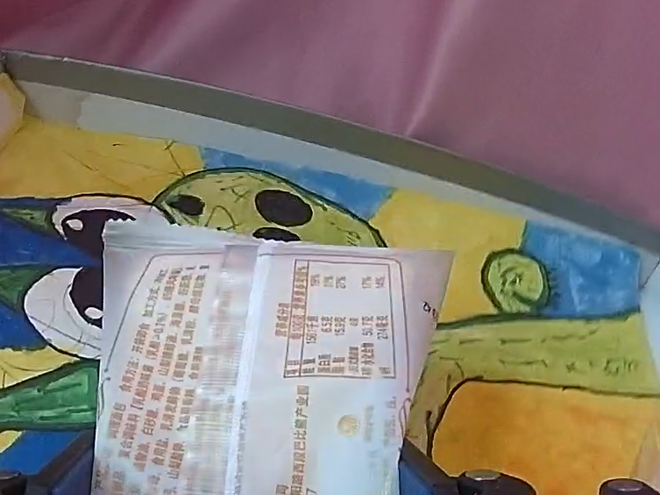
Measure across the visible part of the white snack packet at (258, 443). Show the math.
Real size: about 6.3 cm
Edges: (96, 425), (397, 460)
Size in pixels = sqrt((397 - 96)^2 + (460 - 425)^2) = 303 px
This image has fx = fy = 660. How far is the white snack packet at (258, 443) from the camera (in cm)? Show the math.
Depth = focal length * real size / size in pixels = 660 * 6.3 / 303 = 13.7 cm
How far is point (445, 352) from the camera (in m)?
0.235
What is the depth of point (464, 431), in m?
0.210
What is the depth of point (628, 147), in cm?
26.2
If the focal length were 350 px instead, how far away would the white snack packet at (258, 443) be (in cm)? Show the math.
Depth = focal length * real size / size in pixels = 350 * 6.3 / 303 = 7.3 cm
